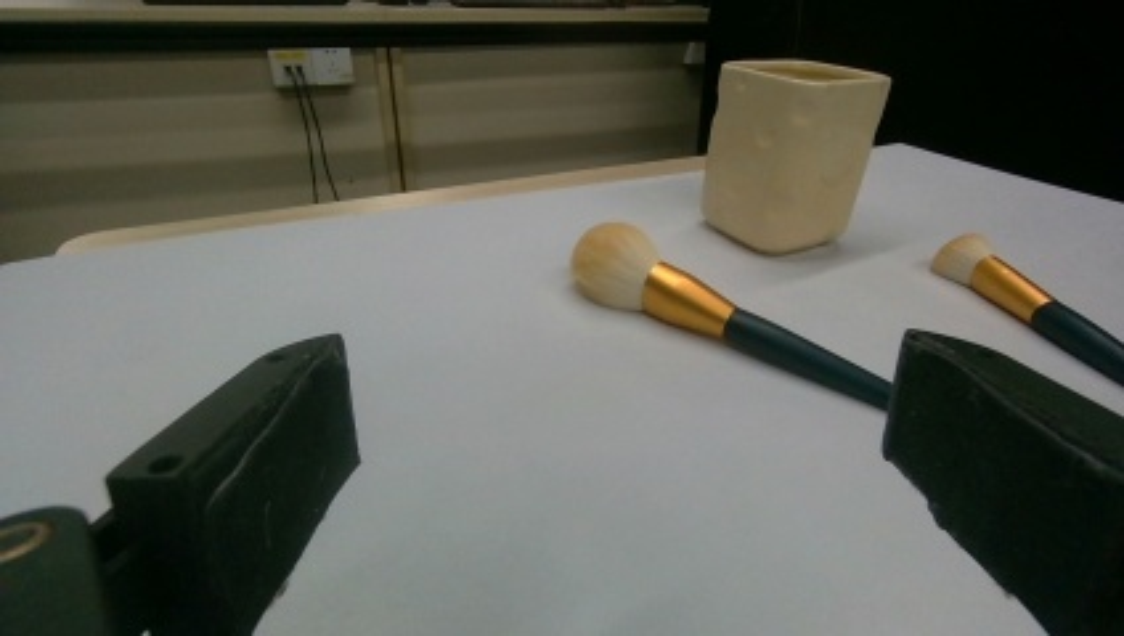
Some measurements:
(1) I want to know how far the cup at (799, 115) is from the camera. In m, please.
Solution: Around 0.325 meters
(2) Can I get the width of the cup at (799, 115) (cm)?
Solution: Around 9.5 centimeters
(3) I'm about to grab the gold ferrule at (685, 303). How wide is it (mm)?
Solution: Around 24 millimeters
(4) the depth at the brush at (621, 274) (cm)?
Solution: Around 29.6 centimeters
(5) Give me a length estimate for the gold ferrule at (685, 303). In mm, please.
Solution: Around 45 millimeters
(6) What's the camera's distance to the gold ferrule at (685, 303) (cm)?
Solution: Around 28.5 centimeters
